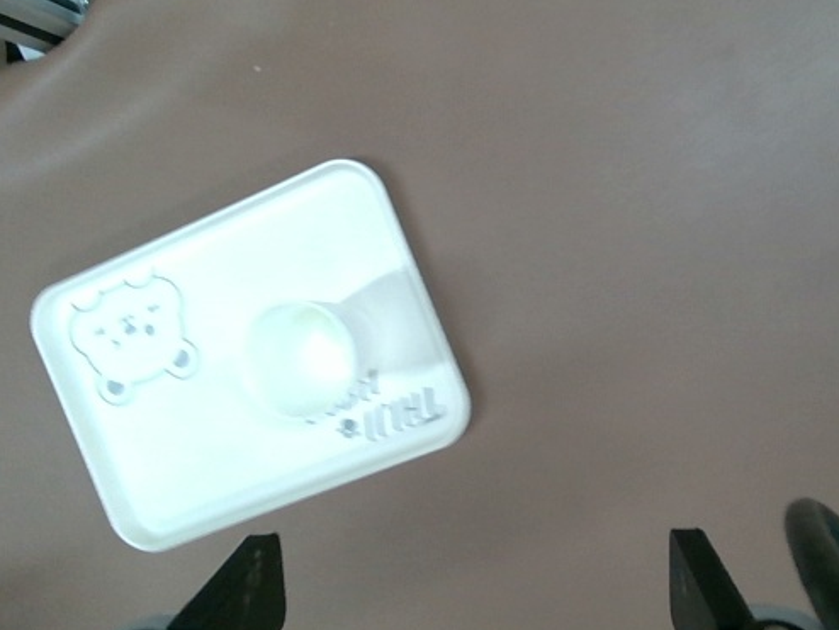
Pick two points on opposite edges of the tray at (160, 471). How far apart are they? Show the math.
Real size ≈ 22.1 cm
Edge pixels: (193, 224), (305, 496)
Size in the image = √((305 − 193)² + (496 − 224)²) = 294 px
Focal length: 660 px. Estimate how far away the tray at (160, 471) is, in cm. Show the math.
Depth = focal length × real size ÷ size in the image = 660 × 22.1 ÷ 294 = 49.6 cm
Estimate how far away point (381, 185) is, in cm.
46.6
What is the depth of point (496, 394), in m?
0.48
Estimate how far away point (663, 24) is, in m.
0.44
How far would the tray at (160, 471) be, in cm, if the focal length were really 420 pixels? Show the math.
Depth = focal length × real size ÷ size in the image = 420 × 22.1 ÷ 294 = 31.6 cm
